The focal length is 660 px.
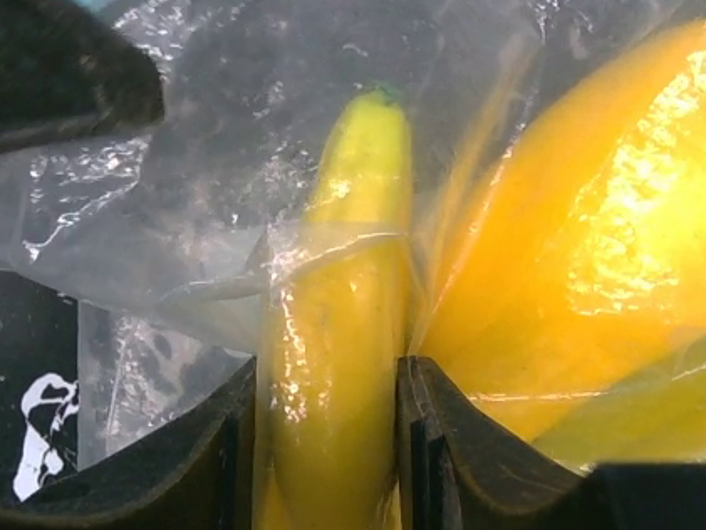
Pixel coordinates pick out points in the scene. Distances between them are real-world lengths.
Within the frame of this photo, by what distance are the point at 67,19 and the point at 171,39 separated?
105mm

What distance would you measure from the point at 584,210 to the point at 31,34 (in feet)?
0.41

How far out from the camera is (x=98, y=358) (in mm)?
231

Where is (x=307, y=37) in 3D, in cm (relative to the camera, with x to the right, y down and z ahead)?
(-1.5, -7.4, 21.8)

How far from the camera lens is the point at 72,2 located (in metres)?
0.11

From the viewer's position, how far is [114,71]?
0.12m

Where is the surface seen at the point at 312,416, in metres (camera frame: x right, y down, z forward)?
(-0.008, 0.030, 0.129)

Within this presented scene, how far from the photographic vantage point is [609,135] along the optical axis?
0.17m

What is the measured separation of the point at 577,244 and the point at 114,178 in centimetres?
14.2

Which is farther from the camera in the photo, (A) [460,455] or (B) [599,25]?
(B) [599,25]

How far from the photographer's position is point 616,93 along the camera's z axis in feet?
0.55

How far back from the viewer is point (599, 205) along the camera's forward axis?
0.16 m

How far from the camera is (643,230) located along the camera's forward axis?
161 mm

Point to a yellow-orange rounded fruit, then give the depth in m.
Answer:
(641, 205), 0.161 m

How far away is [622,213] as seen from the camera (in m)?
0.16

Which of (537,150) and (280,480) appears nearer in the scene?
(280,480)

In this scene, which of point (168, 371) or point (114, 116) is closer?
point (114, 116)

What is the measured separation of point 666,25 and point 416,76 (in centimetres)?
7.6
